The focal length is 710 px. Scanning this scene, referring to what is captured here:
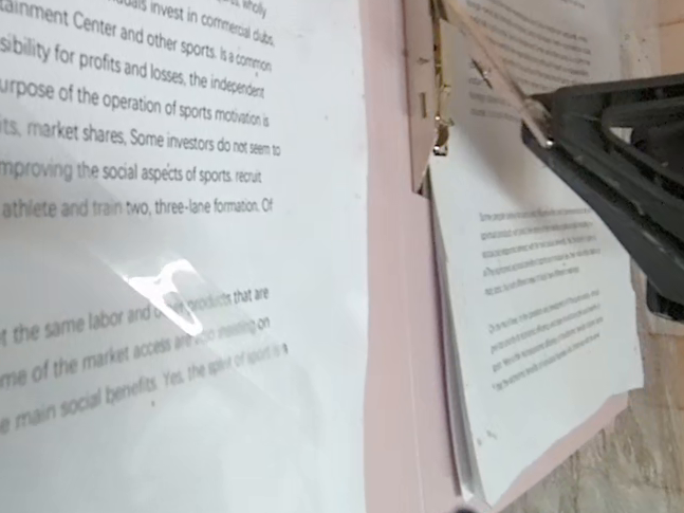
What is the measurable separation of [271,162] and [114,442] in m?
0.072

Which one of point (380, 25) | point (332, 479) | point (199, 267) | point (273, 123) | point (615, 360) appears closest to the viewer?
point (199, 267)

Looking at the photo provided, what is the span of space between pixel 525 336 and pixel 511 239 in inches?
1.58

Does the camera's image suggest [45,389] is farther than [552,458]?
No

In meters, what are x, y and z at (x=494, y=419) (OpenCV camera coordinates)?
(0.052, 0.054, 0.296)

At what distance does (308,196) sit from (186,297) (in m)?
0.052

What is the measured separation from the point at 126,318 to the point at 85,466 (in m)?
0.025

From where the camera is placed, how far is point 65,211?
11.8cm

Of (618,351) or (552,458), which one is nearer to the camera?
(552,458)

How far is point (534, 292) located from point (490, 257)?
0.053 m

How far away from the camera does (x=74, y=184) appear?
119mm

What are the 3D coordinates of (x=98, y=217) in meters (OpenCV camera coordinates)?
(-0.045, -0.006, 0.124)

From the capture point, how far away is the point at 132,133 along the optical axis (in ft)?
0.429

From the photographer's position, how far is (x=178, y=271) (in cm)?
14.2

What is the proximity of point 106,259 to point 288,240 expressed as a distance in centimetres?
5.9

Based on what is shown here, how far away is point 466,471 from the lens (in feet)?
0.892

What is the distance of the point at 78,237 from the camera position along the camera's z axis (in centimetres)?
12.0

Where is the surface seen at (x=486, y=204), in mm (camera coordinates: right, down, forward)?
(53, -21, 298)

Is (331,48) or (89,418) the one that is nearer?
(89,418)

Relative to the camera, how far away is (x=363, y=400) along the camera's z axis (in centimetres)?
21.0

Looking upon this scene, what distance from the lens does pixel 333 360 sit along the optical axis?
0.195 metres

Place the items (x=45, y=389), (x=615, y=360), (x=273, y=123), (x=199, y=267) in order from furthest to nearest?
(x=615, y=360), (x=273, y=123), (x=199, y=267), (x=45, y=389)

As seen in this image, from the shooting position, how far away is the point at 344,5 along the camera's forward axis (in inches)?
8.04
